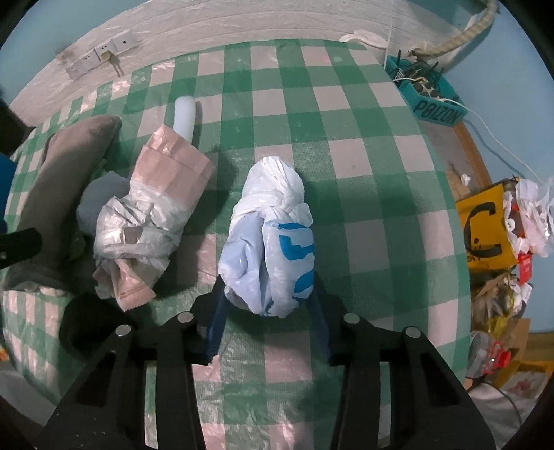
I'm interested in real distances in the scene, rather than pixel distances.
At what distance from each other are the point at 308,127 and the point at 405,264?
132 mm

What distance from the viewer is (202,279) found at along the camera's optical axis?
0.138 m

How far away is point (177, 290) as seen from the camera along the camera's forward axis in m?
0.135

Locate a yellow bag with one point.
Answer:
[485,232]

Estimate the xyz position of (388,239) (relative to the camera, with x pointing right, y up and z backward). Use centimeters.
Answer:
(8.4, -1.0, -13.3)

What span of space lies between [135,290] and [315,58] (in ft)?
0.878

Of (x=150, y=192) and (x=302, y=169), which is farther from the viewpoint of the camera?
(x=302, y=169)

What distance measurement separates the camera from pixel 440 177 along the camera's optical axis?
130mm

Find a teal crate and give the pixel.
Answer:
[433, 93]

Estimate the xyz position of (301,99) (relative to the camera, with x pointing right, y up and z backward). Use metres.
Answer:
(0.031, 0.116, -0.173)

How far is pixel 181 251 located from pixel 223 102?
14.1 cm

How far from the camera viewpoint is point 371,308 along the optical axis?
4.82 inches

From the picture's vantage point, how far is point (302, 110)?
0.170 metres

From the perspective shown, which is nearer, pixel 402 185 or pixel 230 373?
pixel 230 373

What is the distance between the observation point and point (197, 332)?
2.85 inches

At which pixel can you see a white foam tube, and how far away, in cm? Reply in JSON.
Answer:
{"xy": [185, 116], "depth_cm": 16.2}

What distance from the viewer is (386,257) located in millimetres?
130

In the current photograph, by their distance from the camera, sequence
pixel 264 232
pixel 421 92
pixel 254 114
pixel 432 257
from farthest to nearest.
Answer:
pixel 421 92 → pixel 254 114 → pixel 432 257 → pixel 264 232

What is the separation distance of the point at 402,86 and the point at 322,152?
760mm

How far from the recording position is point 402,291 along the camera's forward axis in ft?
0.396
